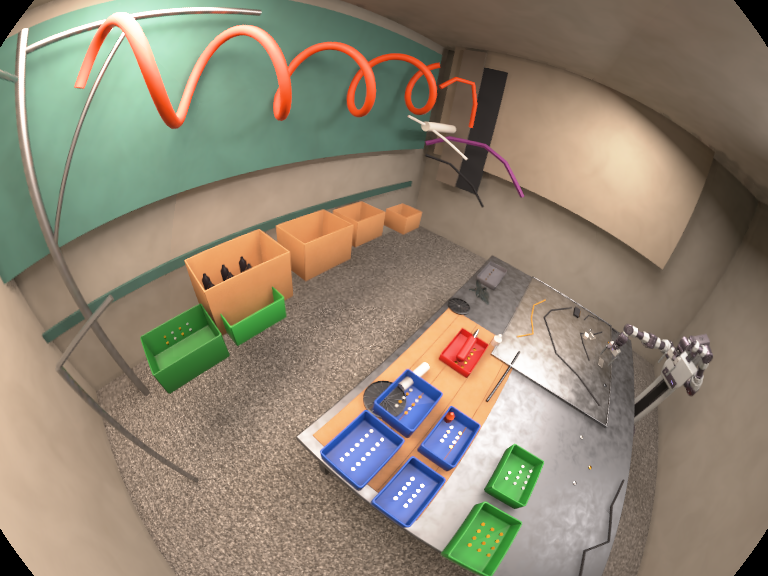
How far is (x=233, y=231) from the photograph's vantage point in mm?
2059

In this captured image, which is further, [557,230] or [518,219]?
[518,219]

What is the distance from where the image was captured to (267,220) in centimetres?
229.9

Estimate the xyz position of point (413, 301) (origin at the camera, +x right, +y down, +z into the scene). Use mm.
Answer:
(321, 147, 2961)

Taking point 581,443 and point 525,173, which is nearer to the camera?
point 581,443

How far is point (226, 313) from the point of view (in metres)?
1.320

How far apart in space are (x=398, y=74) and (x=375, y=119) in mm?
594

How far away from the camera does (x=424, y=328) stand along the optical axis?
5.471 ft

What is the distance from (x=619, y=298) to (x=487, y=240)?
2158 millimetres

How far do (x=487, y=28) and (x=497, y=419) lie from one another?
3.096 m

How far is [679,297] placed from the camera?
2075 mm

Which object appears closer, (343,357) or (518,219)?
(343,357)

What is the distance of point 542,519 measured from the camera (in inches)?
30.73

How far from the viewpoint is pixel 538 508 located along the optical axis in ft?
2.718

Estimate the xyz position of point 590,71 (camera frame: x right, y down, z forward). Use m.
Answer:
(2.037, -2.136, 1.519)

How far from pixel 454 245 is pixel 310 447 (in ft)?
12.099

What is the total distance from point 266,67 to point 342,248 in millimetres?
1479

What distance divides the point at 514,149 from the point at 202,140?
3174mm

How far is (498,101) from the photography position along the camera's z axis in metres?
2.542

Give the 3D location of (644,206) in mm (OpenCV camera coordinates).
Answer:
(2899, -907, 1953)

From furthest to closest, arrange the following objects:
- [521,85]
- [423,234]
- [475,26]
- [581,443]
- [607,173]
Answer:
[423,234] → [521,85] → [607,173] → [475,26] → [581,443]

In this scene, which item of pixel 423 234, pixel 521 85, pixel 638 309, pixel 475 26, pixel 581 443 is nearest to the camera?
pixel 581 443

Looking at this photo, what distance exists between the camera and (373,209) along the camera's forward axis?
242.3 centimetres
